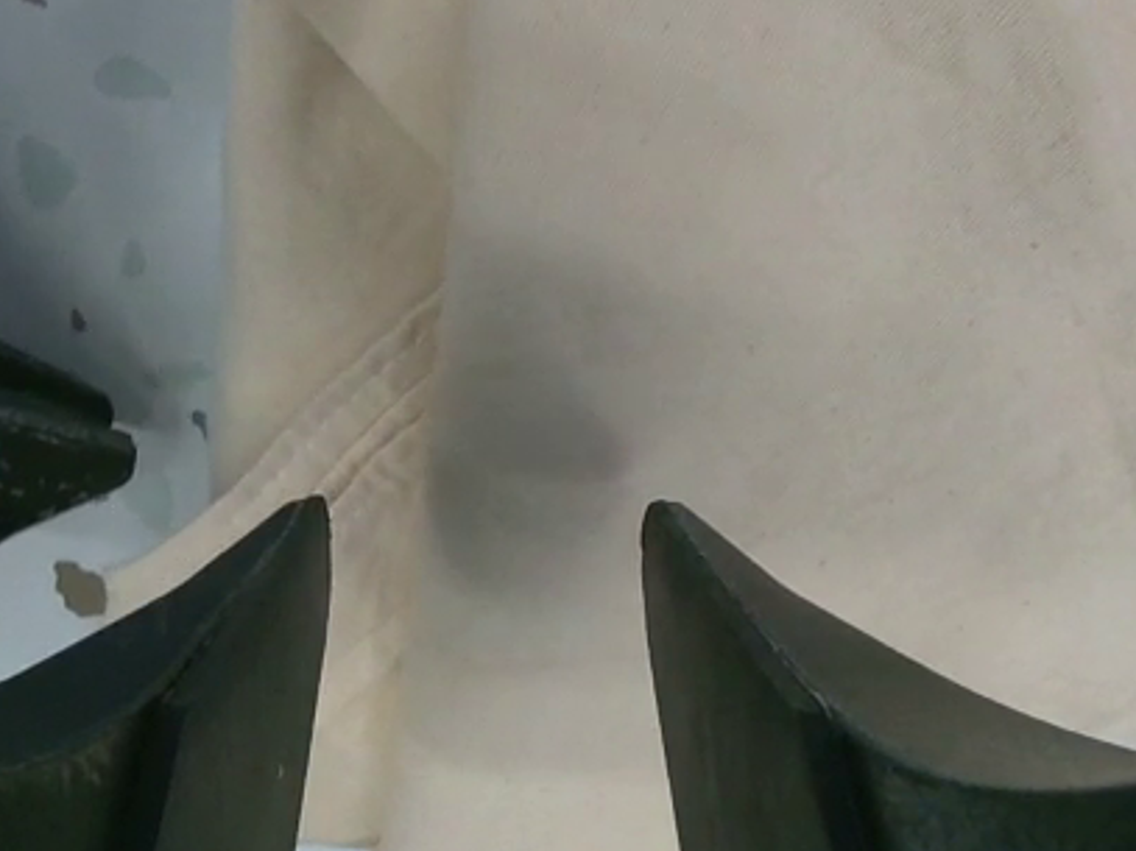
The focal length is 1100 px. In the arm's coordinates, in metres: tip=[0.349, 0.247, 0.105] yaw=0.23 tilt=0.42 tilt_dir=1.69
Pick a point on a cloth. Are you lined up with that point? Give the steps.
Cloth: at (796, 121)
Spot straight below the gripper: (478, 451)
Error right in the picture ≈ 0.040 m
Error up in the picture ≈ 0.052 m
Picture right, in the arm's axes = (cos(yaw), sin(yaw)) = (cos(0.23), sin(0.23)) = (0.974, 0.228)
Picture up, in the arm's axes = (-sin(yaw), cos(yaw)) = (-0.228, 0.974)
Move = error right × picture right + error up × picture up = 0.040 × (0.974, 0.228) + 0.052 × (-0.228, 0.974) = (0.027, 0.060) m
Goal = tip + move = (0.349, 0.247) + (0.027, 0.060) = (0.376, 0.307) m
Length of the move = √(0.027² + 0.060²) = 0.066 m
Lined up (within 0.02 m)? 0.066 ≥ 0.02, so no
